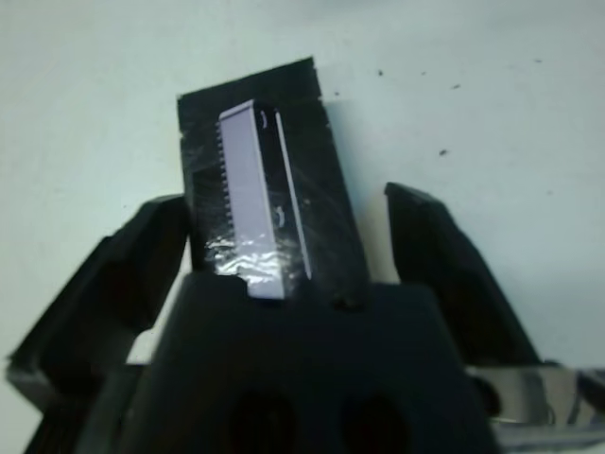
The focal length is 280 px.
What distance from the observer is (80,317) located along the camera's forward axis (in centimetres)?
6.4

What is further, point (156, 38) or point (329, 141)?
point (156, 38)

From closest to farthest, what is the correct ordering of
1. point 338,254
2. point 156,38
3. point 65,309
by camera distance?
point 65,309
point 338,254
point 156,38

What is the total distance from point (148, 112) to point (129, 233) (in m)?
0.088

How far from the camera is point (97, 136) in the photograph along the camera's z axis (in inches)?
5.64

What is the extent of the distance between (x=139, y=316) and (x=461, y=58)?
6.34 inches

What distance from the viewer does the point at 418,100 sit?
0.397 ft

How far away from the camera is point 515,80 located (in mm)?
116

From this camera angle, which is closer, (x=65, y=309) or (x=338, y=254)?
(x=65, y=309)

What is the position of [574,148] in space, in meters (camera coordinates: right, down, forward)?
(0.116, -0.033, 0.110)

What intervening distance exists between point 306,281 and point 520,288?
0.279 feet

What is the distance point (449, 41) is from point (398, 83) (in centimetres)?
3.0

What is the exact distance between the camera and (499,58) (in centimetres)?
11.8

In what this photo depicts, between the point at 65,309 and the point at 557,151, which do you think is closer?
the point at 65,309

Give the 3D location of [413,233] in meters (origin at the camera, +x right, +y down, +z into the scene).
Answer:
(0.041, 0.001, 0.091)

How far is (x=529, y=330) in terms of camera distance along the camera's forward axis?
0.341ft

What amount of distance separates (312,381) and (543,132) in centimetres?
13.7

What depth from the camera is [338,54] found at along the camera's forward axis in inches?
5.10

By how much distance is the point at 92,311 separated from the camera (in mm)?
67

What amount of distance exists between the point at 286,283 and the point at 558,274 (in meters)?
0.105

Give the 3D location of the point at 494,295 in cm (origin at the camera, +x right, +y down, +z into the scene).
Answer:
(5.0, 1.6, 6.8)

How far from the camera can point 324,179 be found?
0.098 metres

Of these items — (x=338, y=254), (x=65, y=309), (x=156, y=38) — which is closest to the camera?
(x=65, y=309)
